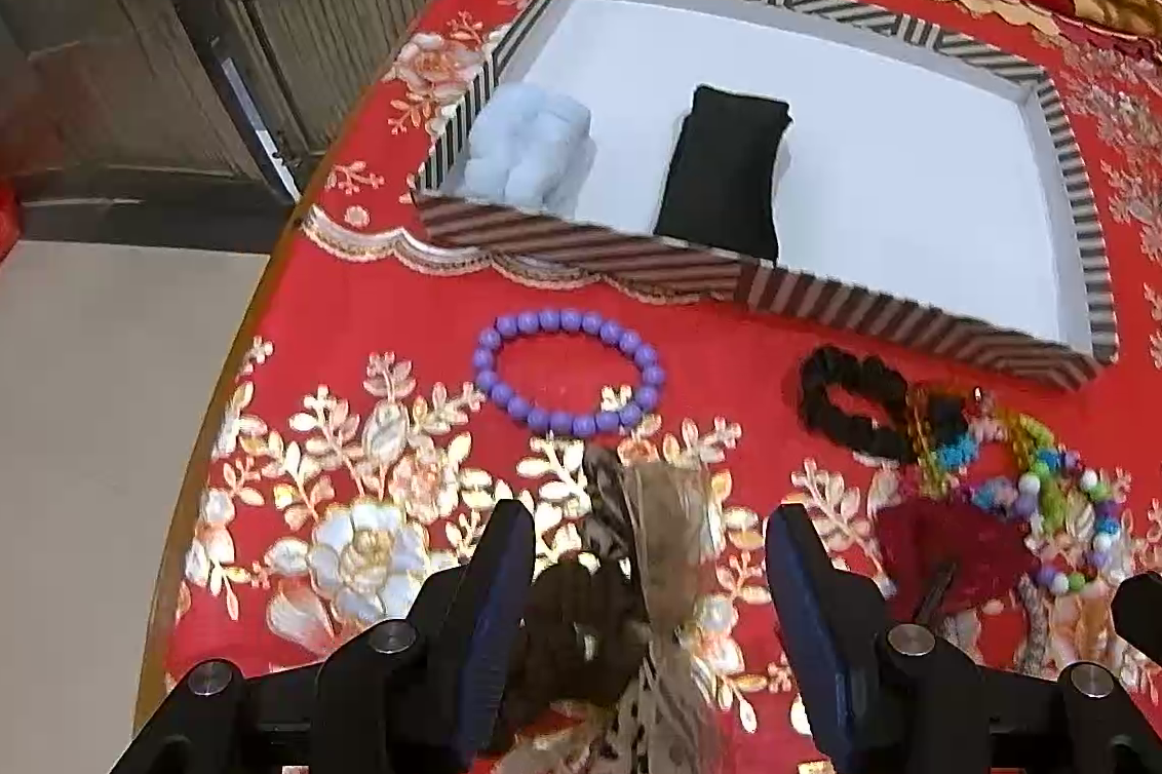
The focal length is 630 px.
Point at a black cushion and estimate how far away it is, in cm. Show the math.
Pixel: (725, 175)
Edges: (672, 157), (773, 181)
Span in pixels = √((773 - 672)² + (181 - 157)²) = 104 px
Physical span ≈ 4.7 cm
Depth = focal length · physical span / span in pixels = 630 · 4.7 / 104 = 28.5 cm
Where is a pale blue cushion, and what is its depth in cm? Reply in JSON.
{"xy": [530, 152], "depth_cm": 26.0}
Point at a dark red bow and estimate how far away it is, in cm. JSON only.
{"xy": [959, 552], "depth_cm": 20.9}
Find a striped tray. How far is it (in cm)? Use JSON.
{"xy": [1082, 214], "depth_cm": 28.0}
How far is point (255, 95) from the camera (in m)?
1.03
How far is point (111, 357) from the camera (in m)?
1.12
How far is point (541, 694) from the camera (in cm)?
18.1
